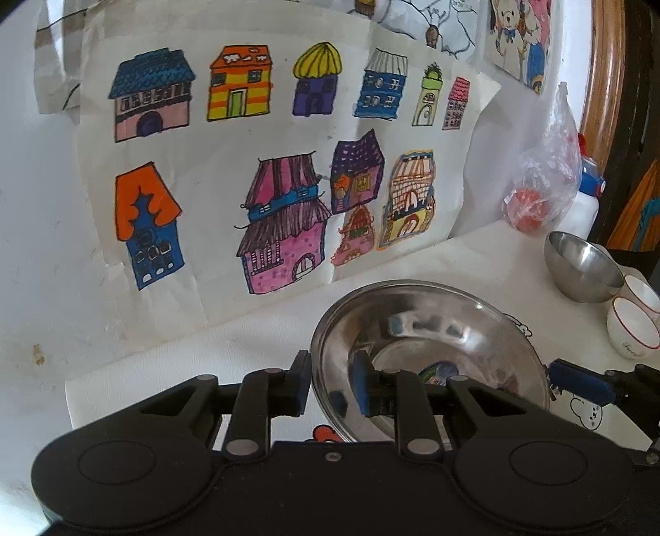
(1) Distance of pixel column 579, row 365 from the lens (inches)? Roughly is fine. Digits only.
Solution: 9
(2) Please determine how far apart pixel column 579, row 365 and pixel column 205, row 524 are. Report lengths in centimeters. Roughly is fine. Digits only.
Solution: 32
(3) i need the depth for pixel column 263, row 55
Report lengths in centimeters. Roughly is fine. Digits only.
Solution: 14
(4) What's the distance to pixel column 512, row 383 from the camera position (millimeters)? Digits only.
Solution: 170
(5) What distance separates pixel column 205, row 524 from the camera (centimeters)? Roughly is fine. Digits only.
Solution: 4
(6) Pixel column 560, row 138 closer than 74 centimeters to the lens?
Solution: Yes
